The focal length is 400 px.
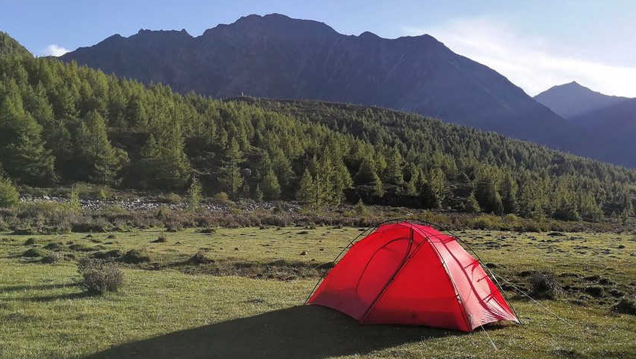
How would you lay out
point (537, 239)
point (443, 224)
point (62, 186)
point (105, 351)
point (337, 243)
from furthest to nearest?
point (62, 186)
point (443, 224)
point (537, 239)
point (337, 243)
point (105, 351)

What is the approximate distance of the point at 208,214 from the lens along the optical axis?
55.0m

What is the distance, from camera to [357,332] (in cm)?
1093

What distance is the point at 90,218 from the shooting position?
40.0 meters

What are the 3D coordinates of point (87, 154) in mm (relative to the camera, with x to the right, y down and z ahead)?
(-45785, -4899, 77333)

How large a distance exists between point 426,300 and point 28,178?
7987 centimetres

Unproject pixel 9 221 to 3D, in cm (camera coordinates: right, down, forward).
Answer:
(-2698, 370, 3381)

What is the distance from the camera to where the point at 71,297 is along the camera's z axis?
13.5 meters

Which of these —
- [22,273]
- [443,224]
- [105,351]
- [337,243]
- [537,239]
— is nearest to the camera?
[105,351]

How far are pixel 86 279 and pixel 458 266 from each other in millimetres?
12836

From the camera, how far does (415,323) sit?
11.5 metres

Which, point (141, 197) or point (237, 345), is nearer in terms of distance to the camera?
point (237, 345)

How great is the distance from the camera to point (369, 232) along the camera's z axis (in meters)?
13.9

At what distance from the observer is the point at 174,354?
29.5 feet

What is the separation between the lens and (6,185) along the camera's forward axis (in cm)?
4929

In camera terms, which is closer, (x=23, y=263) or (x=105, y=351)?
(x=105, y=351)

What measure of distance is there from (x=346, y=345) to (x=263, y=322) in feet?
9.21

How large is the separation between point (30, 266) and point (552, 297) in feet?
76.4

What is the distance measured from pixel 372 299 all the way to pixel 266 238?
1019 inches

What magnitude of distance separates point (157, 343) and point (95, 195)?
65549 millimetres

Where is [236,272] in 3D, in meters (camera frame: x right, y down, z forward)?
(-4.34, 4.92, 21.08)

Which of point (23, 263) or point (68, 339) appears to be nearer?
point (68, 339)

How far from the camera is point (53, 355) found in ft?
28.0
